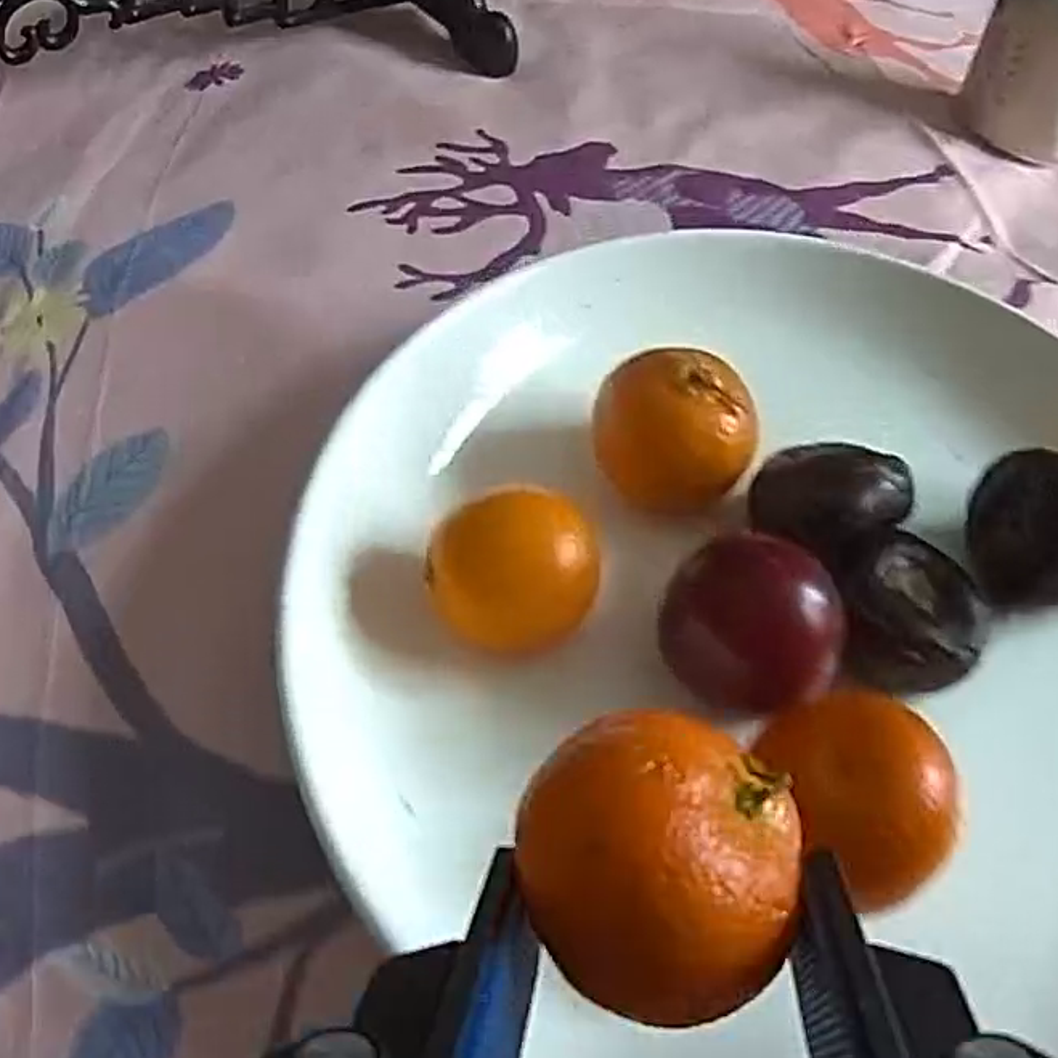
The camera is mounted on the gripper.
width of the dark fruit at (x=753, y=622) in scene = 39 mm
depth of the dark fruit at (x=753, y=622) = 198 mm
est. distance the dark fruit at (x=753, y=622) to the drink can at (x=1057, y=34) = 345 mm
